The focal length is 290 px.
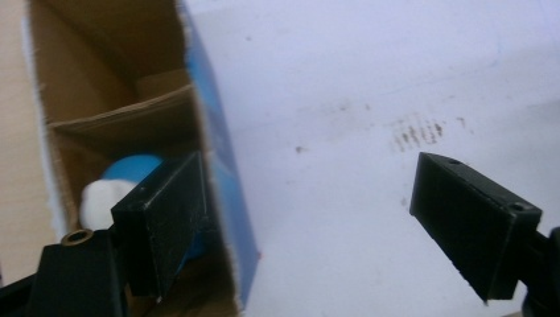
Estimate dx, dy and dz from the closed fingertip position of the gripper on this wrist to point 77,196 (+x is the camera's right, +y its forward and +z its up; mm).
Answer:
(-146, 77, -18)

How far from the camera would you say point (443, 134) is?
0.362m

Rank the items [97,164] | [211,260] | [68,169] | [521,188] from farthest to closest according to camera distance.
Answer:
[521,188] → [211,260] → [97,164] → [68,169]

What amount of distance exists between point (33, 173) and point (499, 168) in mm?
590

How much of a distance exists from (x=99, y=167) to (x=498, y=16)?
0.502 m

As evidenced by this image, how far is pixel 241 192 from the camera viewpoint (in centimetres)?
34.2

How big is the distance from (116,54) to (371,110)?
294 millimetres

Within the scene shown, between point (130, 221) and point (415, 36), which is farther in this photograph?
point (415, 36)

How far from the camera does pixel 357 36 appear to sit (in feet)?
1.216

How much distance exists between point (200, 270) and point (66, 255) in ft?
0.951

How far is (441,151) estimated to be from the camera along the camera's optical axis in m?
0.360

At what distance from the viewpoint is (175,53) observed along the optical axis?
0.319 metres

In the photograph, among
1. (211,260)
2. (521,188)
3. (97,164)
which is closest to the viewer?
(97,164)

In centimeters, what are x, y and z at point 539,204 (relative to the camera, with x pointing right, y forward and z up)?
(32.5, 35.7, -5.7)

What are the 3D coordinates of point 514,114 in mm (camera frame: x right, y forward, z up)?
(303, 368, 58)

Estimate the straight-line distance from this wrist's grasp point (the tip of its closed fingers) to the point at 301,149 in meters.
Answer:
0.240

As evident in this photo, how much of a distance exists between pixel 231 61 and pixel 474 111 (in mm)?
318

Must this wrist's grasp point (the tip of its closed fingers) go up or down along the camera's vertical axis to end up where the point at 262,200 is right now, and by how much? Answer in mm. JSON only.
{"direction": "down", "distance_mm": 42}

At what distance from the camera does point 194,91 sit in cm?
18.0

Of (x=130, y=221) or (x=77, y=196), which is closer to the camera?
(x=130, y=221)

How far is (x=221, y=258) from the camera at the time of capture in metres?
0.331

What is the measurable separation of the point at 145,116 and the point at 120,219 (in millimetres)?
155

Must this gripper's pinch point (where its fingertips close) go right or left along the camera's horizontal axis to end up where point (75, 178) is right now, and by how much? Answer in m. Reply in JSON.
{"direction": "left", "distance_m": 0.149}

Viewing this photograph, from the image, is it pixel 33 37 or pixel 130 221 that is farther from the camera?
pixel 33 37

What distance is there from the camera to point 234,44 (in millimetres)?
363

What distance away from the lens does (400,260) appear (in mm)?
344

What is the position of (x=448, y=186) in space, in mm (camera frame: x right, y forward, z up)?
(50, 84, -8)
